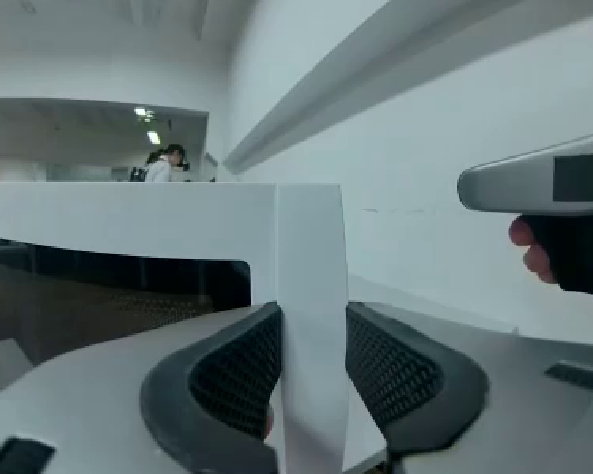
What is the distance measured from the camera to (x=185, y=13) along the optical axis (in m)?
1.849

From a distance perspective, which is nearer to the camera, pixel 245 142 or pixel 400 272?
pixel 400 272

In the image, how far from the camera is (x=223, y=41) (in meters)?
2.275

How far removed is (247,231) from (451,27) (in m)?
0.701

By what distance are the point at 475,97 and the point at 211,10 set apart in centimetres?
276.8

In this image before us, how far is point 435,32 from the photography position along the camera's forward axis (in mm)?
418

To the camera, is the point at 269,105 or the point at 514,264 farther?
the point at 269,105

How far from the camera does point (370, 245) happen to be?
0.766 m

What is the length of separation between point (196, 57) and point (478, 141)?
10.367 ft

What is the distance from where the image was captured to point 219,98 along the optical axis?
251.8cm

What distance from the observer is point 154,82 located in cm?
216.7

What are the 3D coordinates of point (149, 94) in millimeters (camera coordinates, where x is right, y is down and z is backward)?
(-1718, -1545, -2178)

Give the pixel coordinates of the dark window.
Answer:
(89, 297)

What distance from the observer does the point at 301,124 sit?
3.736 feet

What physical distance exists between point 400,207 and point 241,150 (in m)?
1.649

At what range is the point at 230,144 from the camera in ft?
6.928

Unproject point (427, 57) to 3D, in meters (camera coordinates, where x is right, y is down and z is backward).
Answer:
(0.350, -0.464, -0.464)

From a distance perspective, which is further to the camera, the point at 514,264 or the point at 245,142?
the point at 245,142
